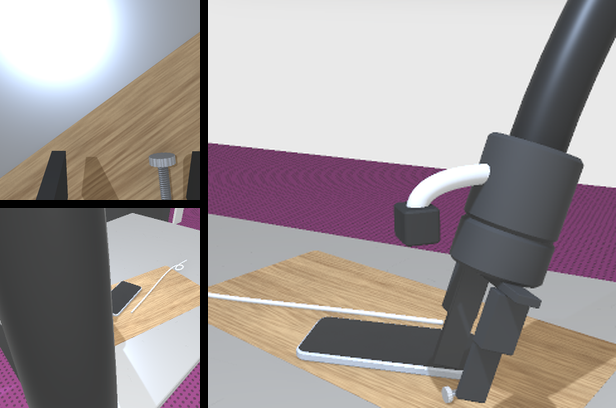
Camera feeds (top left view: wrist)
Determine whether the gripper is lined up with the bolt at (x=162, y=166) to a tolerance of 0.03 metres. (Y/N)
Y
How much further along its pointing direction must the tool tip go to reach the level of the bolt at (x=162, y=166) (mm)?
About 12 millimetres, forward only.
